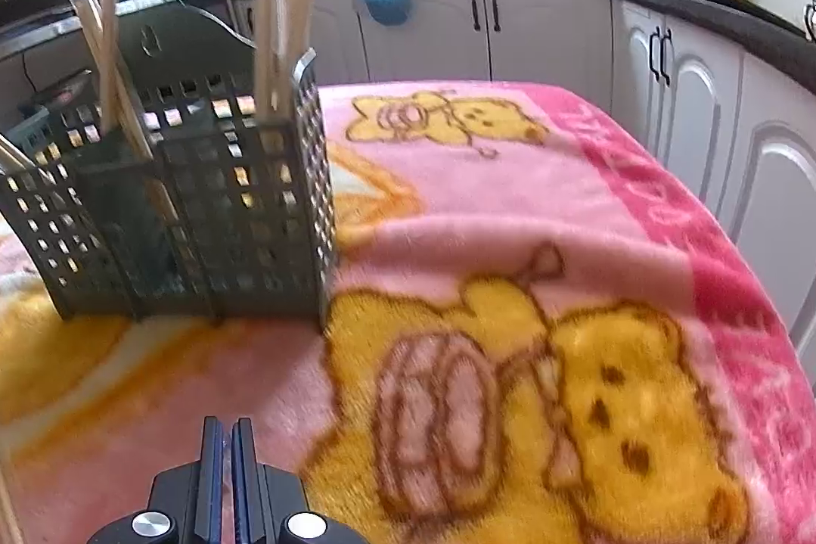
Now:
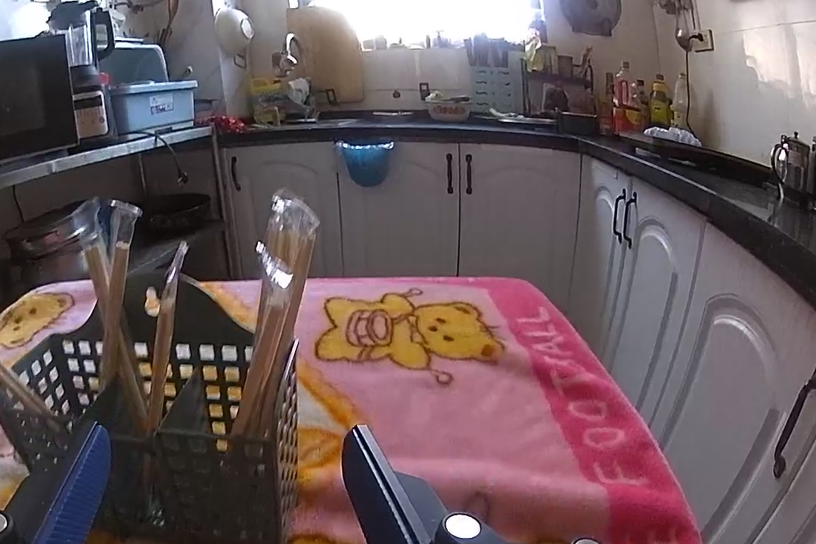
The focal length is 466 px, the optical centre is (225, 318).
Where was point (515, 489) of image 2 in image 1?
[586, 242]
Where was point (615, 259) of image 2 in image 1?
[653, 98]
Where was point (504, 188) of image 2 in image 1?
[533, 25]
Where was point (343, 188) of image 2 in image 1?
[365, 28]
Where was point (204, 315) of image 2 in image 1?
[204, 40]
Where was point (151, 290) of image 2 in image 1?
[147, 28]
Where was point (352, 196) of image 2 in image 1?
[375, 35]
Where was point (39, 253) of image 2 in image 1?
hidden
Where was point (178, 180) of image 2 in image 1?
hidden
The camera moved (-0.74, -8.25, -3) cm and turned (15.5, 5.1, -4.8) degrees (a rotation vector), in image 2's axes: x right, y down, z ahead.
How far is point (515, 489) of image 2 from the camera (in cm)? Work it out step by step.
Same point in image 1: (586, 242)
Lens distortion: too large to triangulate
Depth by eye ~ 25.0 cm
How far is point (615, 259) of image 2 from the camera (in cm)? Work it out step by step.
Same point in image 1: (653, 98)
Lens distortion: too large to triangulate
Depth by eye ~ 81.4 cm
